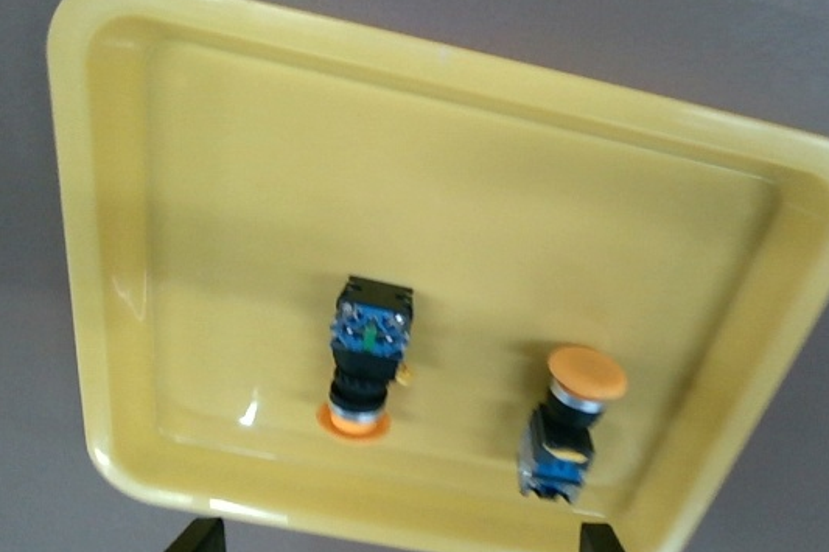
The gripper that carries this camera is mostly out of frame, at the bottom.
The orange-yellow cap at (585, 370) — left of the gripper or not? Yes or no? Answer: no
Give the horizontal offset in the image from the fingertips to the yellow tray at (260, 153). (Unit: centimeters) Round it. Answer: left by 7 centimeters
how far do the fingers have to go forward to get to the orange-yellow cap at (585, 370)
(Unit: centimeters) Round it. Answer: 13 centimeters
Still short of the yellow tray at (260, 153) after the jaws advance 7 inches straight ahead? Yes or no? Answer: no
